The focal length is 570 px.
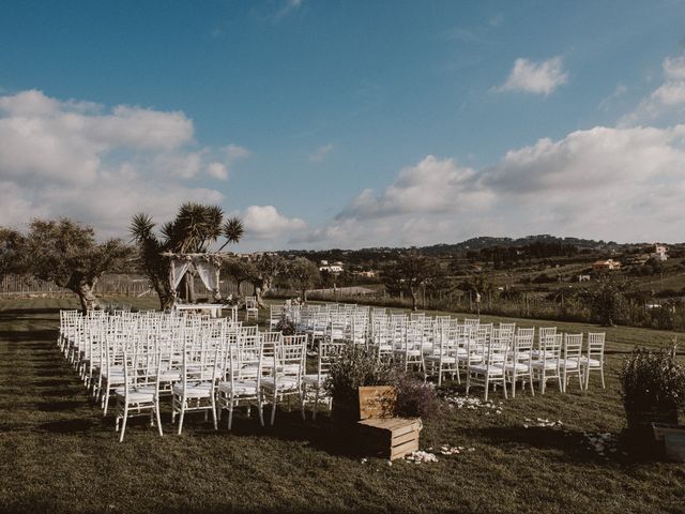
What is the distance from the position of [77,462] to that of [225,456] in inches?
57.4

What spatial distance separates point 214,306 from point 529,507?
2032 cm

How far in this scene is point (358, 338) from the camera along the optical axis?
13.9 meters

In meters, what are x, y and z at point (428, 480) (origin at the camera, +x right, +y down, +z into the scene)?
(0.80, 2.08, 5.30)

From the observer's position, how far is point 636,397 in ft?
20.9

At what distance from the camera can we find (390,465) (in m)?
5.70

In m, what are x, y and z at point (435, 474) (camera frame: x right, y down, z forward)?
(0.89, 2.09, 5.46)

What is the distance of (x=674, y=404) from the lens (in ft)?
20.5

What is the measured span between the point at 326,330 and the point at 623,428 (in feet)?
29.2

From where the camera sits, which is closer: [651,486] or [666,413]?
[651,486]

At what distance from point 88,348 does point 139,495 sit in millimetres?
5857

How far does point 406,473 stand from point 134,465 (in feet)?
8.83

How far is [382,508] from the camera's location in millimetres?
4652

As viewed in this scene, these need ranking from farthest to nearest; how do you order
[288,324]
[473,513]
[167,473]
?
[288,324] > [167,473] > [473,513]

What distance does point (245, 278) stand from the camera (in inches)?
1527

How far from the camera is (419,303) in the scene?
111 ft

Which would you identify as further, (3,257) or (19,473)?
(3,257)

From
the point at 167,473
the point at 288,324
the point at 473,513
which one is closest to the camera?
the point at 473,513

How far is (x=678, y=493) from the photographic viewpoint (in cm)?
507

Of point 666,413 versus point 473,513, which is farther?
point 666,413

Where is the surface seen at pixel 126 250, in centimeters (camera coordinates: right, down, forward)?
(-908, -29, 2391)

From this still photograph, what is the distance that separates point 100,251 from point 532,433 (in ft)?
66.7

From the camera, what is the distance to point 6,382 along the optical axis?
10266mm
